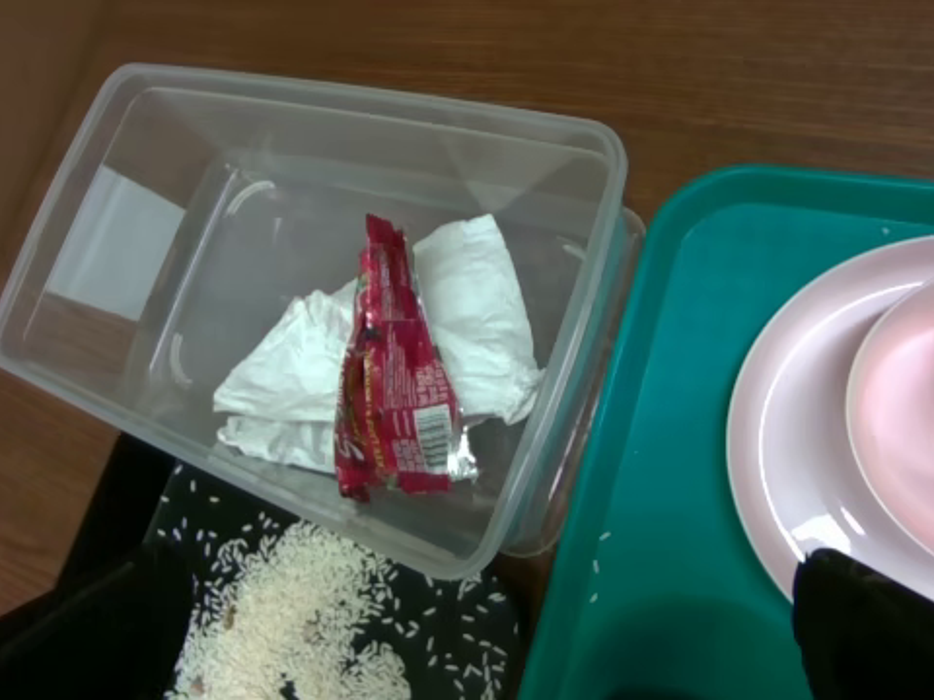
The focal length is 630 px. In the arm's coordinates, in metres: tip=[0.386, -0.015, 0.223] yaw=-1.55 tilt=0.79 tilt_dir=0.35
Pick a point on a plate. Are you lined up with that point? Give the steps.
Plate: pixel (808, 506)
Going straight down, the gripper lands at: (641, 548)
Offset right in the picture ~ 0.074 m
Offset up in the picture ~ 0.018 m
Picture right, in the arm's axes = (cos(yaw), sin(yaw)) = (cos(-1.55), sin(-1.55)) = (0.021, -1.000)
Picture up, in the arm's axes = (-sin(yaw), cos(yaw)) = (1.000, 0.021)
Move = offset right * picture right + offset up * picture up = 0.074 * (0.021, -1.000) + 0.018 * (1.000, 0.021) = (0.020, -0.074) m
New position = tip + move = (0.386, -0.015) + (0.020, -0.074) = (0.406, -0.089) m
Length of the move = sqrt(0.020**2 + (-0.074)**2) = 0.077 m
Lined up (within 0.02 m)? 0.077 >= 0.02, so no
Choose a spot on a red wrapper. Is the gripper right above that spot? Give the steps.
Red wrapper: pixel (397, 420)
Going straight down, the gripper lands at: (641, 548)
Offset right in the picture ~ -0.105 m
Offset up in the picture ~ 0.057 m
Picture right, in the arm's axes = (cos(yaw), sin(yaw)) = (cos(-1.55), sin(-1.55)) = (0.021, -1.000)
Picture up, in the arm's axes = (-sin(yaw), cos(yaw)) = (1.000, 0.021)
Move = offset right * picture right + offset up * picture up = -0.105 * (0.021, -1.000) + 0.057 * (1.000, 0.021) = (0.055, 0.106) m
New position = tip + move = (0.386, -0.015) + (0.055, 0.106) = (0.441, 0.091) m
Length of the move = sqrt(0.055**2 + 0.106**2) = 0.119 m
Lined up (within 0.02 m)? 0.119 >= 0.02, so no
